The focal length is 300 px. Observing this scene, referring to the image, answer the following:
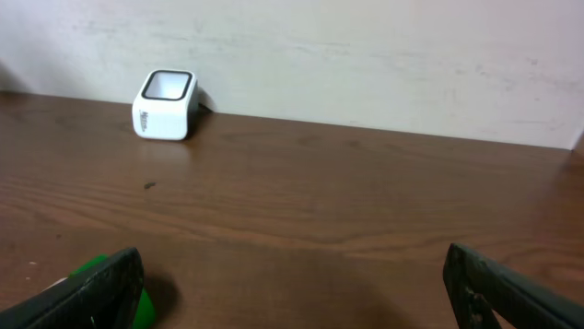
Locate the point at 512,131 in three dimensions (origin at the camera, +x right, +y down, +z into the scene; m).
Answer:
(0.439, -0.066, 0.594)

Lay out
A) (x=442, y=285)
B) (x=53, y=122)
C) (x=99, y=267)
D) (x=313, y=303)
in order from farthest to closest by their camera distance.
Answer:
(x=53, y=122), (x=442, y=285), (x=313, y=303), (x=99, y=267)

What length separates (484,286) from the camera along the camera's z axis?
77 millimetres

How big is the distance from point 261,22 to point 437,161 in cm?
39.2

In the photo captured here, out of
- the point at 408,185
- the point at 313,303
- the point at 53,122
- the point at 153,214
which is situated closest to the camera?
the point at 313,303

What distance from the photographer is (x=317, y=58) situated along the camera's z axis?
0.55 m

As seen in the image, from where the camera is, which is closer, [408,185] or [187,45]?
[408,185]

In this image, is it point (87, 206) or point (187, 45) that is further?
point (187, 45)

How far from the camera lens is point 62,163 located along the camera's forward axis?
16.28 inches

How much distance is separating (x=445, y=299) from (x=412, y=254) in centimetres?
5.6

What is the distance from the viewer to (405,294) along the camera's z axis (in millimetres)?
284

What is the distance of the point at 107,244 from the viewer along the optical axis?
30.0 cm

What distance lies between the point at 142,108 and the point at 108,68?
0.654 feet

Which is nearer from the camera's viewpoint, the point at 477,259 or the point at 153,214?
the point at 477,259

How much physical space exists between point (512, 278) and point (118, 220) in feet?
1.18

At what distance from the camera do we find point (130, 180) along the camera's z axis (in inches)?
15.54

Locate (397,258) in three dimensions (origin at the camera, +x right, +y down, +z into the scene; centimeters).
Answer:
(11.3, 10.1, 32.1)

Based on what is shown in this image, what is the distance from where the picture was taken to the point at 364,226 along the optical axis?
1.181ft

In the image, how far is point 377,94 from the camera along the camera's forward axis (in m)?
0.57

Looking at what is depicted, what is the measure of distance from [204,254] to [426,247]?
0.24 m

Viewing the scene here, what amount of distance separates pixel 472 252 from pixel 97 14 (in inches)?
26.43

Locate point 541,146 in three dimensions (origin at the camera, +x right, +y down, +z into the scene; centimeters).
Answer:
(50.7, -3.6, 60.9)

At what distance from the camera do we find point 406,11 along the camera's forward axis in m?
0.50
